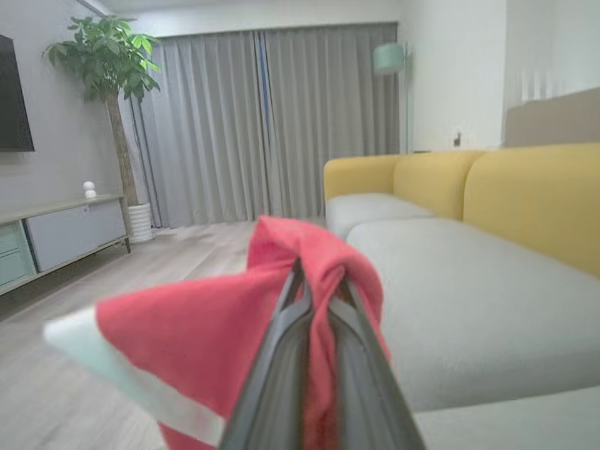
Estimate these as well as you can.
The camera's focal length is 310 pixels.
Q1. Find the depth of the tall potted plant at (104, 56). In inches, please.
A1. Roughly 99.5 in from the viewpoint.

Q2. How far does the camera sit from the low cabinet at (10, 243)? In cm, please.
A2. Approximately 158.1 cm.

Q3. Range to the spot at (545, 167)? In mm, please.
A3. Around 968 mm.

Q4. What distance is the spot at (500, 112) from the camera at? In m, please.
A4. It's roughly 1.608 m from the lens.

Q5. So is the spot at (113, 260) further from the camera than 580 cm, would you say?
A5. no

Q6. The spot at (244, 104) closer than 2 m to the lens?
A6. no

